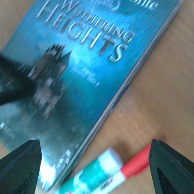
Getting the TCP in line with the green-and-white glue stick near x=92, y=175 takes 2 mm to the left and 59 mm down.
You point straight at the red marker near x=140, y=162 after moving 38 mm to the right and 47 mm down.
